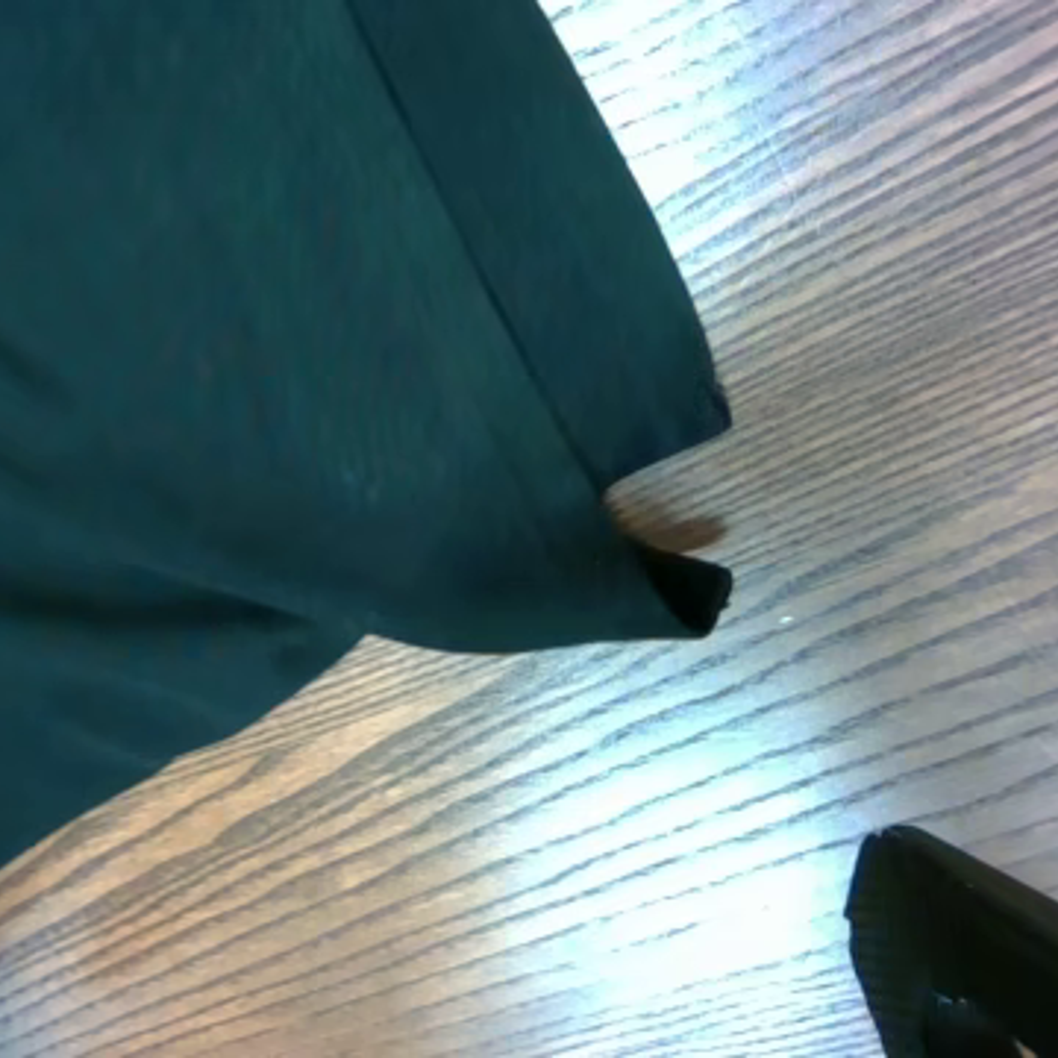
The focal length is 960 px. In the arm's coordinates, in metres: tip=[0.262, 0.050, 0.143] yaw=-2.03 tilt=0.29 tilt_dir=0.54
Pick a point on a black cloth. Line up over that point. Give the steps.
Black cloth: pixel (89, 348)
Where the gripper would land: (555, 507)
Offset right in the image ≈ -0.129 m
Offset up in the image ≈ 0.035 m
Image right, in the arm's axes = (cos(yaw), sin(yaw)) = (cos(-2.03), sin(-2.03)) = (-0.443, -0.896)
Image up, in the arm's axes = (-sin(yaw), cos(yaw)) = (0.896, -0.443)
Move = offset right × image right + offset up × image up = -0.129 × (-0.443, -0.896) + 0.035 × (0.896, -0.443) = (0.089, 0.100) m
New position = tip + move = (0.262, 0.050) + (0.089, 0.100) = (0.351, 0.150) m
Distance to move = √(0.089² + 0.100²) = 0.134 m
Already lined up (within 0.02 m)? 0.134 ≥ 0.02, so no
